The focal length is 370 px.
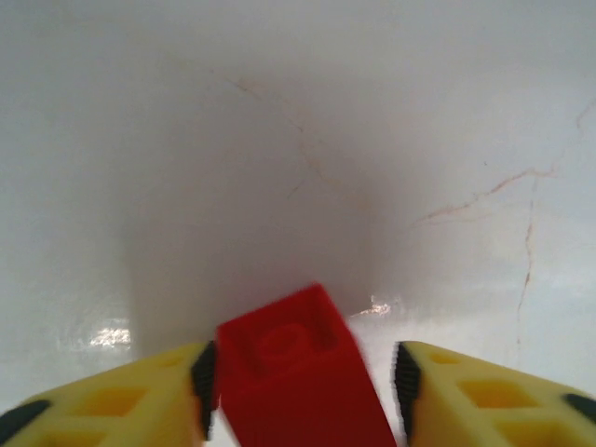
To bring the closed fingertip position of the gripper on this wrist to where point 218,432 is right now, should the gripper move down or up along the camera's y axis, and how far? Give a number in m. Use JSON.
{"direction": "down", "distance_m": 0.029}

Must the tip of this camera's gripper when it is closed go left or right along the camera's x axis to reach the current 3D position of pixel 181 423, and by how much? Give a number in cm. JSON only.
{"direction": "left", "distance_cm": 2.4}

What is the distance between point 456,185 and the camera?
10.6 cm

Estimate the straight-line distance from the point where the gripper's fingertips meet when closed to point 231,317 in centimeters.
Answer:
2.4

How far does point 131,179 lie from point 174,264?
24mm

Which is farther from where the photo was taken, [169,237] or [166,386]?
[169,237]

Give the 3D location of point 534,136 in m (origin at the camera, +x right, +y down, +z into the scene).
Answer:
(0.070, -0.026, 0.108)

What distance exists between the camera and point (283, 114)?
9.2 cm

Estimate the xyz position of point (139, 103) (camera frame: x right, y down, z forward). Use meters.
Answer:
(-0.037, -0.028, 0.085)

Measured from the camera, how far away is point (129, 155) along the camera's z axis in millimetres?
87

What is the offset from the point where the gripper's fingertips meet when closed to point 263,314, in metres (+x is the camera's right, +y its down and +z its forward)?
(-0.011, -0.010, 0.004)

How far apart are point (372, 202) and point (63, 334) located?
0.09 metres

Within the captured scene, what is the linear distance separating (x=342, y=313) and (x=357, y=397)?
0.105ft

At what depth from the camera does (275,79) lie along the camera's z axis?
0.09m

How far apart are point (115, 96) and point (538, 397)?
0.342 ft

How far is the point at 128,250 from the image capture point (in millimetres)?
92

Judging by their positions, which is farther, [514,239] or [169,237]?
[514,239]

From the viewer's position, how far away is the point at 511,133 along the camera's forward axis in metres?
0.11

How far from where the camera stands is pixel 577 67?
105mm

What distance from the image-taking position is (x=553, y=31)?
0.10 m

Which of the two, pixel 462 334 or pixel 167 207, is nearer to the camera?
pixel 167 207

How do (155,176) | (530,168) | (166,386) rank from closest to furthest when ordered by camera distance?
(166,386) < (155,176) < (530,168)

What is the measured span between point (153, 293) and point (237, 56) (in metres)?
0.06

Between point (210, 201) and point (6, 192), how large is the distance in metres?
0.05

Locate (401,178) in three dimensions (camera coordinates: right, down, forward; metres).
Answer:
(0.029, -0.012, 0.102)

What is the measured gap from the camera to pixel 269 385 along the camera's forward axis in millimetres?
74

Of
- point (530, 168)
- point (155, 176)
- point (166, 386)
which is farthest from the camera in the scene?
point (530, 168)
